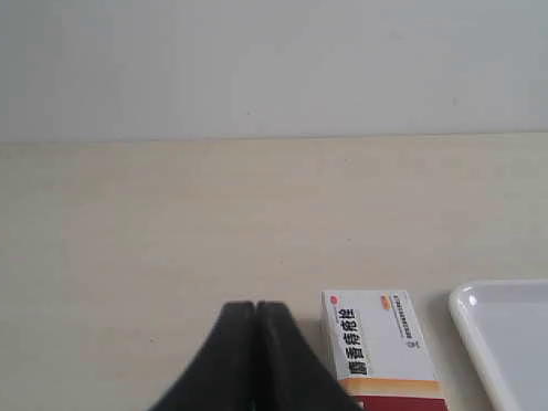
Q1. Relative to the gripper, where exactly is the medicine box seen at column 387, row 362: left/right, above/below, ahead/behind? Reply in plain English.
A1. The fingertips will meet the medicine box seen at column 387, row 362 after a gripper-frame move of 76 mm to the right, 130 mm down and 163 mm forward.

